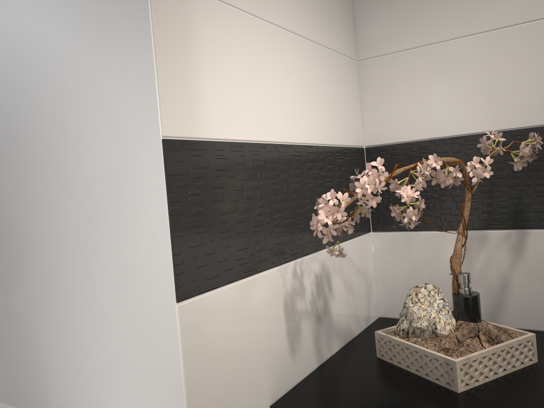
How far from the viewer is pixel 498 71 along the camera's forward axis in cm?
131

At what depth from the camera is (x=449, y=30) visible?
1375 mm

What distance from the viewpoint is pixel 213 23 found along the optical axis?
92 centimetres

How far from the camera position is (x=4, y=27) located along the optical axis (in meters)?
1.02

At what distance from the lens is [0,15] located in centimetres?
103

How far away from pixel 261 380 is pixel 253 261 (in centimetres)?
25

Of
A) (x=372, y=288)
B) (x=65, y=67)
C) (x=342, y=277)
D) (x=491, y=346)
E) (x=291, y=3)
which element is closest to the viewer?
(x=65, y=67)

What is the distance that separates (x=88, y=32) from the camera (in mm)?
871

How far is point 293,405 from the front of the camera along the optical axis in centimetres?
98

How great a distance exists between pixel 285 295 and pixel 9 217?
25.4 inches

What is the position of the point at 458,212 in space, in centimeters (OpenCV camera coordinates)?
(55, 7, 139)

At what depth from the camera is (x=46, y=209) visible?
0.98 m

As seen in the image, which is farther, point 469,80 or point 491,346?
point 469,80

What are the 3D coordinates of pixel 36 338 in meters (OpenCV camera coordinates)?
(-0.51, 0.33, 1.02)

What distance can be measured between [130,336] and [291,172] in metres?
0.51

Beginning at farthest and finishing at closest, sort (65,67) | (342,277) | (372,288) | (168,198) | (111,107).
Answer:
(372,288)
(342,277)
(65,67)
(111,107)
(168,198)

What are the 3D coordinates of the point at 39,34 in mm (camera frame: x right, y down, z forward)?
(-471, -313, 954)

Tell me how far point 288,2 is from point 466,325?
891 mm

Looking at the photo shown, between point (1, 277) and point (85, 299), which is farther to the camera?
point (1, 277)

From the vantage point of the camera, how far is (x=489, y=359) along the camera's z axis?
103cm

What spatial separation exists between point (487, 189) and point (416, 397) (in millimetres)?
651

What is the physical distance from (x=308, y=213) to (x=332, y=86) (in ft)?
1.32

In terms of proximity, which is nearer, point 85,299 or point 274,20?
point 85,299
